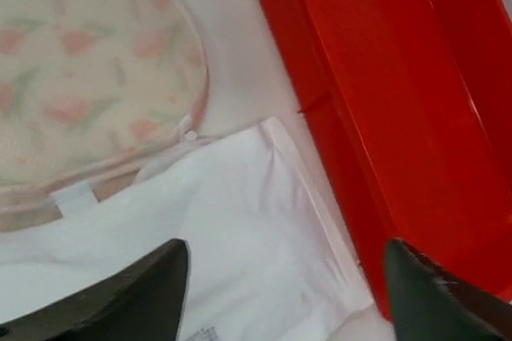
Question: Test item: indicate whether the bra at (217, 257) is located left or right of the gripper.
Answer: left

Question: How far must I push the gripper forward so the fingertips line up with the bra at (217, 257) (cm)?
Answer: 9.7

